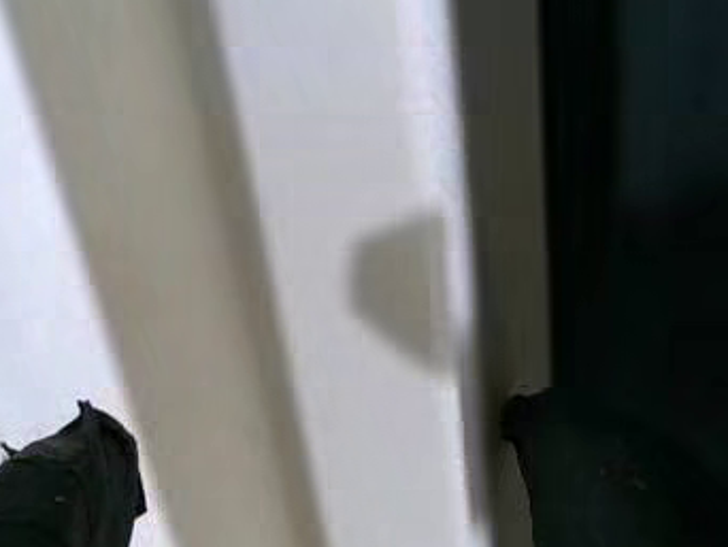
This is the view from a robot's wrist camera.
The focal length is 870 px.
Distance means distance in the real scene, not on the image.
How far apart, point to point, are the point at (241,26) and the point at (311,118)?
Answer: ~1.6 centimetres
is the point at (241,26) closer than 30 centimetres to the camera
Answer: yes
Which one is more distant from the lens: the point at (282,30) or the point at (603,496)?
Answer: the point at (282,30)
the depth at the point at (467,250)?
Answer: ~9.3 centimetres
Where along the depth axis is the point at (311,118), counting from the camera?
Answer: ~12.3 centimetres
Is it the case that the point at (560,428) lies farther from the camera than the point at (158,71)?
Answer: no
The point at (603,496) to the point at (282,30), how far?
Answer: ~7.4 centimetres
